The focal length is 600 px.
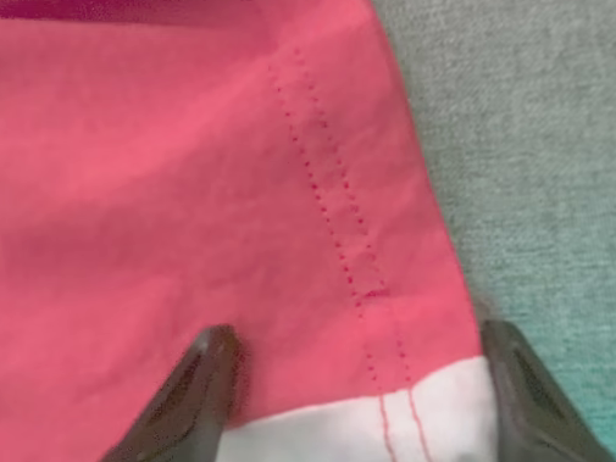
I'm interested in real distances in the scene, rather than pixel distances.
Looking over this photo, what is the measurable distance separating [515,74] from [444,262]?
38 millimetres

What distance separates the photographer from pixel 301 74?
10.9cm

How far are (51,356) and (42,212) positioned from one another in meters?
0.027

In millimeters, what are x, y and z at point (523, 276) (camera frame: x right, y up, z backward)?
(36, -7, -98)

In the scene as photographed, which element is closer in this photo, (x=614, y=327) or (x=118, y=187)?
(x=614, y=327)

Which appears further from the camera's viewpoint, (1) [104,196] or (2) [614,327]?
(1) [104,196]

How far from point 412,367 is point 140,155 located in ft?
0.204

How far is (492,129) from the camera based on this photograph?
10.7 centimetres

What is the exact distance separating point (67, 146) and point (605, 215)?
9.8 cm

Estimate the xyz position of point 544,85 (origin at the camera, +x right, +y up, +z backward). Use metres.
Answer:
(0.042, 0.026, -0.107)

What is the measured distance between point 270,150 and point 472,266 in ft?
0.132

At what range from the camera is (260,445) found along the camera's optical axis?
0.098 metres

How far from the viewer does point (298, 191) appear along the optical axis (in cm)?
10.7

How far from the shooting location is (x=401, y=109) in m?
0.107

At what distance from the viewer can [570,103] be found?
0.105 metres

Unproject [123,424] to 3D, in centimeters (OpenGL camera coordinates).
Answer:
(-3.3, -3.5, -10.6)

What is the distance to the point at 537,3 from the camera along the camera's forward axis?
113 millimetres

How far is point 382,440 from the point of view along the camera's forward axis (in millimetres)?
91

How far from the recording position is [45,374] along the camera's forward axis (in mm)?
112
